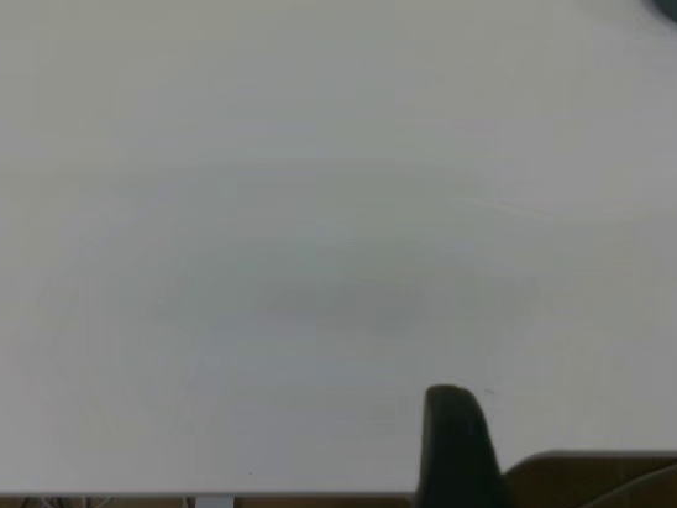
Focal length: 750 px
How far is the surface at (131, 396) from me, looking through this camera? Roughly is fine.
about 49 centimetres
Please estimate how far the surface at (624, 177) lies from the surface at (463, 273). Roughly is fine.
about 14 centimetres
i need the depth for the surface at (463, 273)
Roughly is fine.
about 52 centimetres
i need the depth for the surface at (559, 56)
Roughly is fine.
about 60 centimetres
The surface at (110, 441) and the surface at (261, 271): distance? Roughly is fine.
about 15 centimetres
